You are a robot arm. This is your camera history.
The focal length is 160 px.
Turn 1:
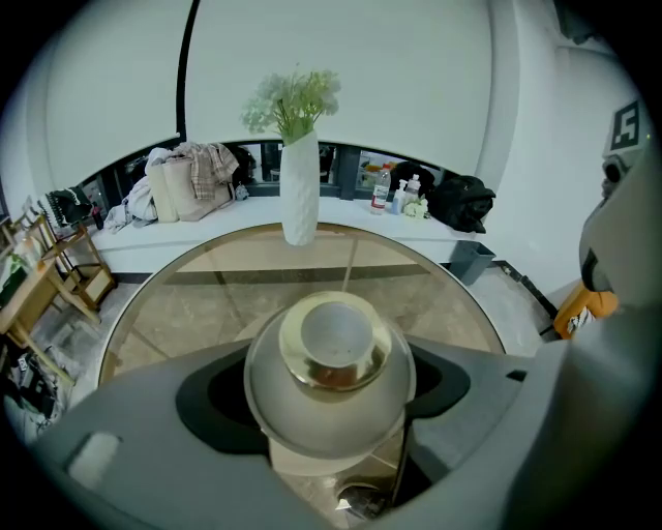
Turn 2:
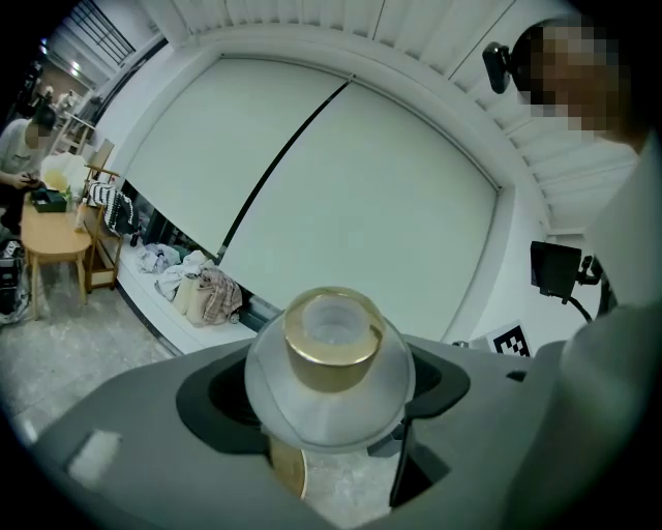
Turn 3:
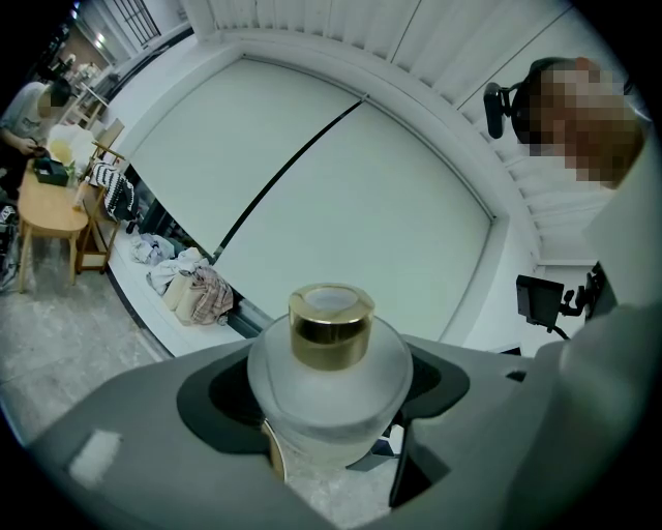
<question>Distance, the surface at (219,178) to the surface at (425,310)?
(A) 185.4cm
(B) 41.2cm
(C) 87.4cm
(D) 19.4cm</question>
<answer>A</answer>
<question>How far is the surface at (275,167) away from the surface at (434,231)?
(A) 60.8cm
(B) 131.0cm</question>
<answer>B</answer>
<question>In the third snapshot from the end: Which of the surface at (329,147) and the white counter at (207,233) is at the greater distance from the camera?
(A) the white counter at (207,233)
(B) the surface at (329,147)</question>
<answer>B</answer>
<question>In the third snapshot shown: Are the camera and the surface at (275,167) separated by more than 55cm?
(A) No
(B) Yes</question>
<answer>B</answer>
